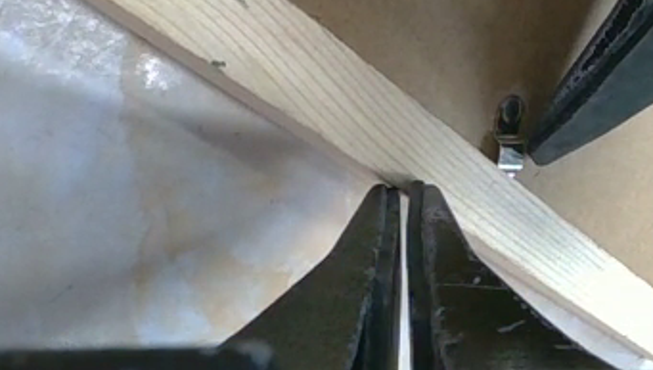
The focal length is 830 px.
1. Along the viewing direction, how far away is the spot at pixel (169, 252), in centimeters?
Estimated at 14.7 centimeters.
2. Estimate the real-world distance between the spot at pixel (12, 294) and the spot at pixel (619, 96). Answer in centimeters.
The distance is about 11.9 centimeters.
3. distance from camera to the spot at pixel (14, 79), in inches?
4.9 inches.
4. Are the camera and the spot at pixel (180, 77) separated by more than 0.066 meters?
Yes.
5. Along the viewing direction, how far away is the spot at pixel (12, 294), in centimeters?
13.3 centimeters, roughly.
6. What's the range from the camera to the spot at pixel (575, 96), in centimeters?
The spot at pixel (575, 96) sits about 16.3 centimeters away.
